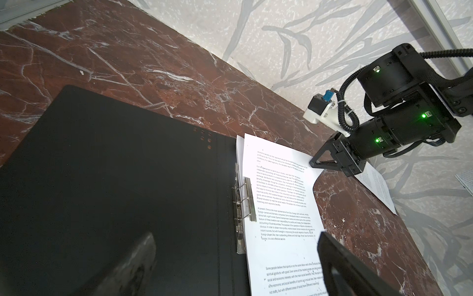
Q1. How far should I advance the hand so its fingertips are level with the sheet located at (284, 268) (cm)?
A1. 9.2 cm

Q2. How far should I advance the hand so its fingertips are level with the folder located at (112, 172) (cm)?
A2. 11.6 cm

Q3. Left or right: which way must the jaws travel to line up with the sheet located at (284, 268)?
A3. right

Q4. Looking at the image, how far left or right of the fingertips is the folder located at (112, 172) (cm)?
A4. left 15.4 cm

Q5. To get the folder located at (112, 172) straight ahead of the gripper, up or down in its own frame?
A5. down

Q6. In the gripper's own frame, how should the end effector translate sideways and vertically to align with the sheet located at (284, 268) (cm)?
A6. right 8.0 cm / down 19.1 cm

